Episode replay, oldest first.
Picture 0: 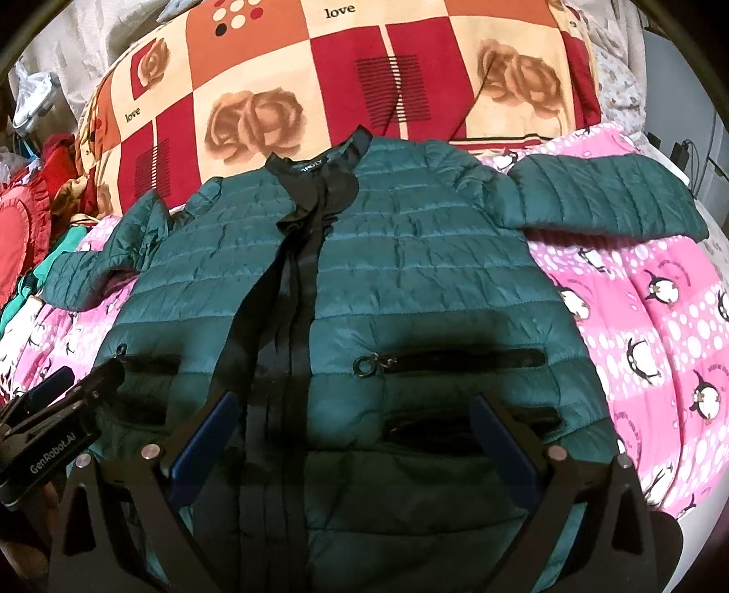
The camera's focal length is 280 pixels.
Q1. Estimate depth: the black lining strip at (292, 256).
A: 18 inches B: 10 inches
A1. B: 10 inches

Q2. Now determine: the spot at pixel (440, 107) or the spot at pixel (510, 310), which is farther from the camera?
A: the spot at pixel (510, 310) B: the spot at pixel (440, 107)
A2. B: the spot at pixel (440, 107)

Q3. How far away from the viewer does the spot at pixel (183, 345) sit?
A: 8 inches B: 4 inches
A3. A: 8 inches

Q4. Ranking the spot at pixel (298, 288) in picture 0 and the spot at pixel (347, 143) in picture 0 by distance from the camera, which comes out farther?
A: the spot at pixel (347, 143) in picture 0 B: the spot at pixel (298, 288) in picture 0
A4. A: the spot at pixel (347, 143) in picture 0

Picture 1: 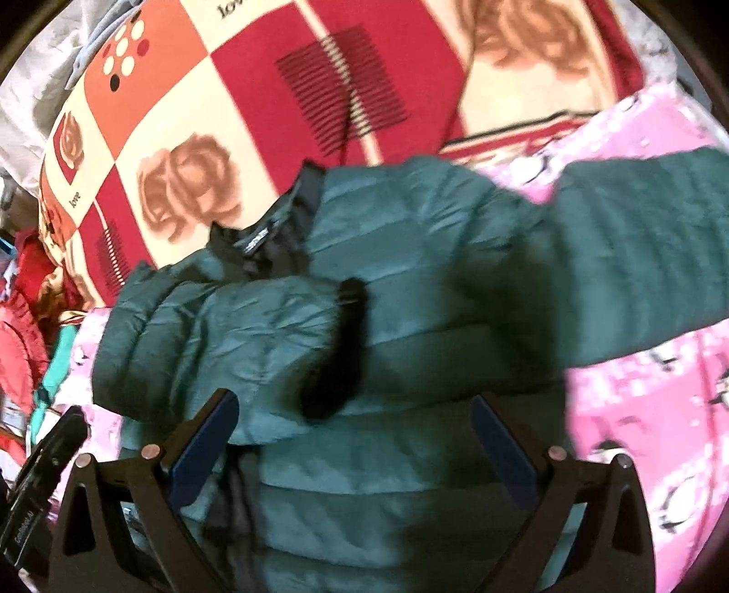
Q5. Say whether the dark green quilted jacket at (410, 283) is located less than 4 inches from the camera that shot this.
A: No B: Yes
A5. A: No

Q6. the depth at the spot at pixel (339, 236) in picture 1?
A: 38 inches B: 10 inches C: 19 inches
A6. B: 10 inches

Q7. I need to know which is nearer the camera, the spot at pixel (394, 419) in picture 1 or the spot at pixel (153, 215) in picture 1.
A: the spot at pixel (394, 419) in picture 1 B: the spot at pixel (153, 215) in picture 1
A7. A: the spot at pixel (394, 419) in picture 1

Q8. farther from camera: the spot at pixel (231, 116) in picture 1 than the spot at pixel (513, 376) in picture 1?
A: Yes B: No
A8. A: Yes

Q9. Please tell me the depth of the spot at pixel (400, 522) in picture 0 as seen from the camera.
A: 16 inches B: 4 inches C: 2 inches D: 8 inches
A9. B: 4 inches

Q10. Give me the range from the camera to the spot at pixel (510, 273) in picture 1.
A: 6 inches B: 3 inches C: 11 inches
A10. A: 6 inches

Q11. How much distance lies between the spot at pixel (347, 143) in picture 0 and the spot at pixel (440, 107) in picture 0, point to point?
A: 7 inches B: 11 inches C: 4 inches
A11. A: 7 inches

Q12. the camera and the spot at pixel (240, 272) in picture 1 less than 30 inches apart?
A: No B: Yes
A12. B: Yes

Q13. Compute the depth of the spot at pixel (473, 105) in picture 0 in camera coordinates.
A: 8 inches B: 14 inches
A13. B: 14 inches

